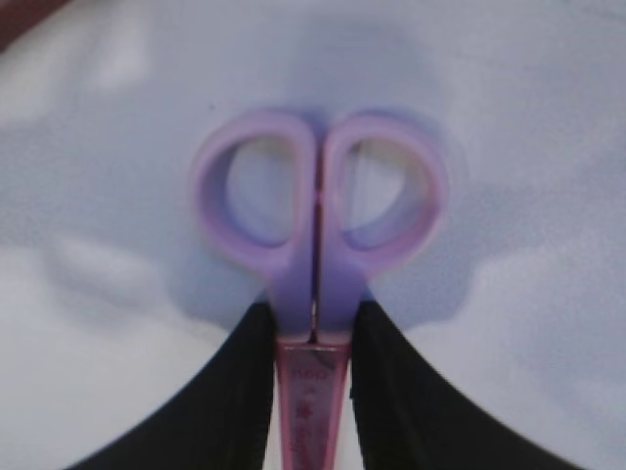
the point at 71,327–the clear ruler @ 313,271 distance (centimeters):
No clear ruler visible
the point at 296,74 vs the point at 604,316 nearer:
point at 296,74
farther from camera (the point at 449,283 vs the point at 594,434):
point at 594,434
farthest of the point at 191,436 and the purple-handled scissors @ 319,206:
purple-handled scissors @ 319,206
